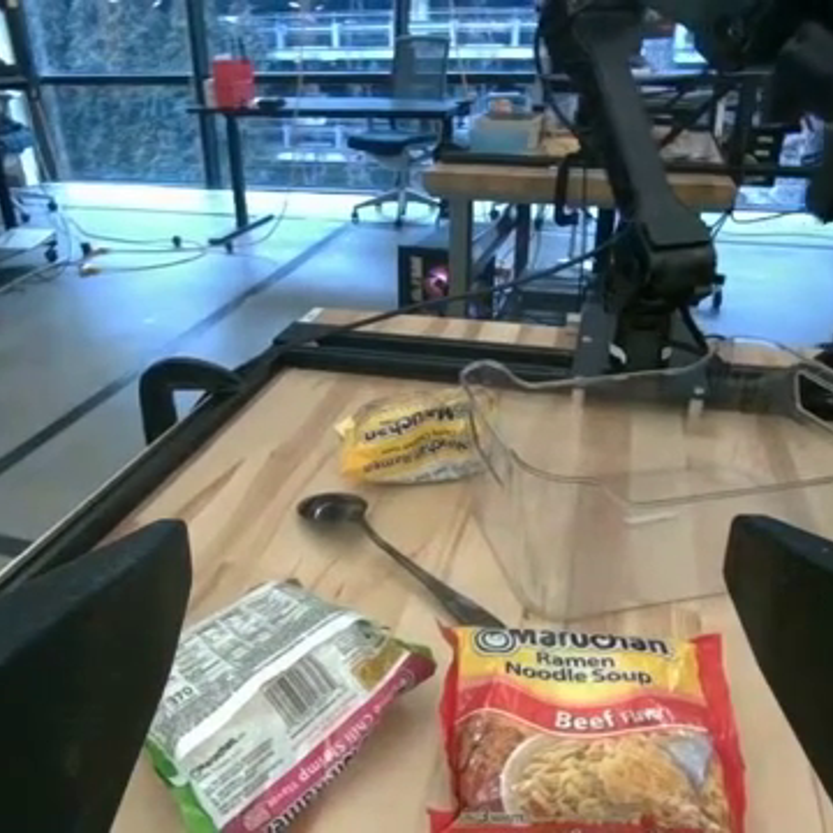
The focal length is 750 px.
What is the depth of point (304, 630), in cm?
38.1
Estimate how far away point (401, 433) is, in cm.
56.9
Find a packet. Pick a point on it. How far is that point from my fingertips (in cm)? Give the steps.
Where the fingertips would meet: at (472, 554), depth ≈ 11.0 cm
Packet: at (591, 730), depth ≈ 32.8 cm
Forward = object depth - fingertip depth = 32.8 - 11.0 = 21.8 cm
Right of the fingertips ≈ 7.3 cm
Down from the fingertips ≈ 11.5 cm
Total distance = √(forward² + right² + down²) = √(21.8² + 7.3² + 11.5²) = 25.7 cm
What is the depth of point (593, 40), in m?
0.677
